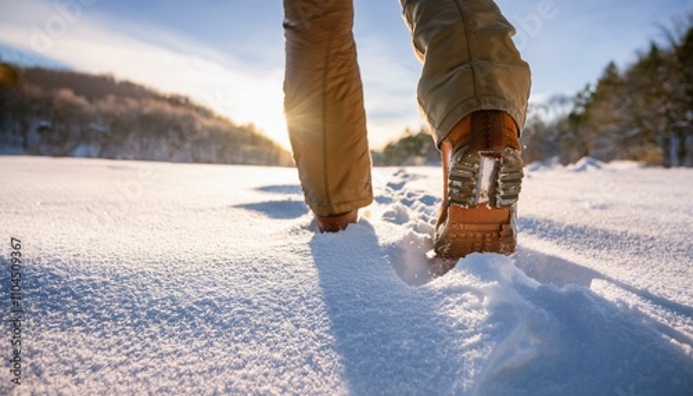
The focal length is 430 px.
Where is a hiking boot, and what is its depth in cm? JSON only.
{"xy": [480, 186], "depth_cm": 53.9}
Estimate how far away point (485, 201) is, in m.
0.55
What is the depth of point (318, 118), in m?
0.74
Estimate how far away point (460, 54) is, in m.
0.57
